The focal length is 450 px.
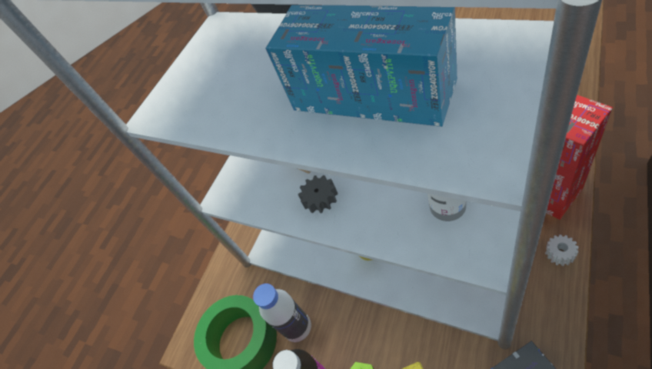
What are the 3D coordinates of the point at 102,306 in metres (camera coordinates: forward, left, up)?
(1.842, 0.920, -0.502)

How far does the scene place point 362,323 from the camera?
66.2 cm

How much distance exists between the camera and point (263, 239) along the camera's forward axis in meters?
0.782

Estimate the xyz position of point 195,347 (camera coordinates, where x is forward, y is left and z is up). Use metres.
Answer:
(0.657, 0.191, -0.240)

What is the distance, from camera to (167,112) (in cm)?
49.1

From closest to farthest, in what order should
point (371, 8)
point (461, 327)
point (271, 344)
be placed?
1. point (371, 8)
2. point (461, 327)
3. point (271, 344)

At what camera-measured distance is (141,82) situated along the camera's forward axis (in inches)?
105.50

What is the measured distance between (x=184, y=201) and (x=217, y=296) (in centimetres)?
22.6

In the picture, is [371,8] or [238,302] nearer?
[371,8]

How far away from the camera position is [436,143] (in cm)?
37.3

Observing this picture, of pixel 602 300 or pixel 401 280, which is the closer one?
pixel 401 280

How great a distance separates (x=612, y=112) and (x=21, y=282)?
2.611 m

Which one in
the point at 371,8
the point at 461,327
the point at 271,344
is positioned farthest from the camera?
the point at 271,344

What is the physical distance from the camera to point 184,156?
7.287ft

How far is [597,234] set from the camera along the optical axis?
1.487 m

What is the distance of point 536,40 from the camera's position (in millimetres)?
409

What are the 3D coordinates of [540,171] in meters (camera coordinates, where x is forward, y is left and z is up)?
(0.271, -0.130, 0.008)

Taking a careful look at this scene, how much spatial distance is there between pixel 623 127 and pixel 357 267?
1.492m

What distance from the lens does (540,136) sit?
0.817 ft

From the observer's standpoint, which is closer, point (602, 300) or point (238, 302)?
point (238, 302)

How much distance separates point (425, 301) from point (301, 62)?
0.419 meters

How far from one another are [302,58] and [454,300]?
43.1 cm

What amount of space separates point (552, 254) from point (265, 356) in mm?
436
